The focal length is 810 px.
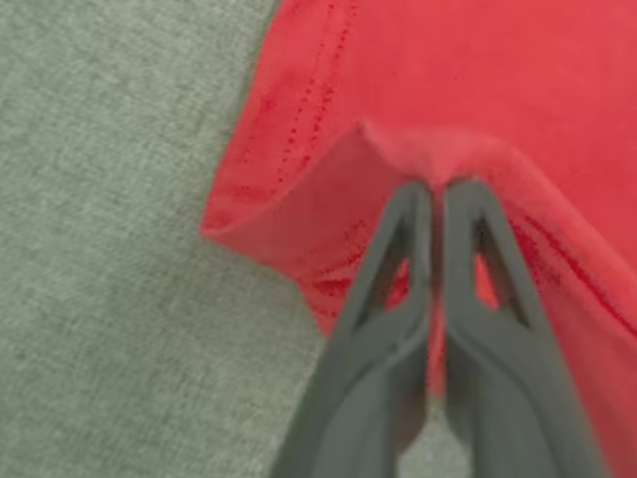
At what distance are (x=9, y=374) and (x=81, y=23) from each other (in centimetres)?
6.7

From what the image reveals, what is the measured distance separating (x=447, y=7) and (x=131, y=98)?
0.088 meters

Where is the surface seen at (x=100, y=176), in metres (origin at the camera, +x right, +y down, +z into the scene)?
(-0.040, -0.012, 0.158)

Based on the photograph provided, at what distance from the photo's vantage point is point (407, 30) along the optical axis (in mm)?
196

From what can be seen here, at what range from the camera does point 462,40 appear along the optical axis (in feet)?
0.666

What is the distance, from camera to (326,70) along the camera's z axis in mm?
176

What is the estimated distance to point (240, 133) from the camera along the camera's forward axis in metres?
0.167

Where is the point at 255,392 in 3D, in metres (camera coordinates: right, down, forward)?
(-0.011, 0.030, 0.164)

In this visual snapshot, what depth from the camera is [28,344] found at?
15.1 centimetres

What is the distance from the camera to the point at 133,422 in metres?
0.156

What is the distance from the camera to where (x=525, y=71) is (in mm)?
209

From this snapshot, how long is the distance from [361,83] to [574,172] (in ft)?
0.215

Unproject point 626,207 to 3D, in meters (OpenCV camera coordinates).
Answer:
(0.087, -0.009, 0.215)

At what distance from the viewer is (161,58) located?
165 mm

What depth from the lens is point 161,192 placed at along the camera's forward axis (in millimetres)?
162
